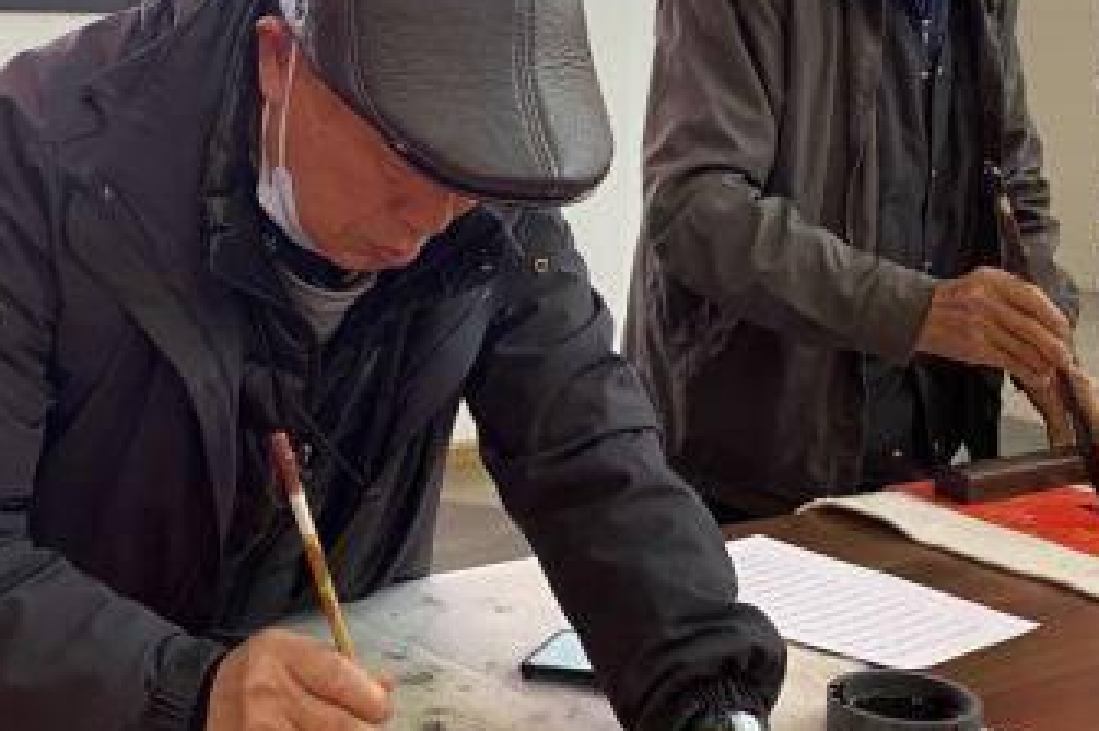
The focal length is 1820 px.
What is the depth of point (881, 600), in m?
1.430
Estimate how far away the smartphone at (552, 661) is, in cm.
129.6
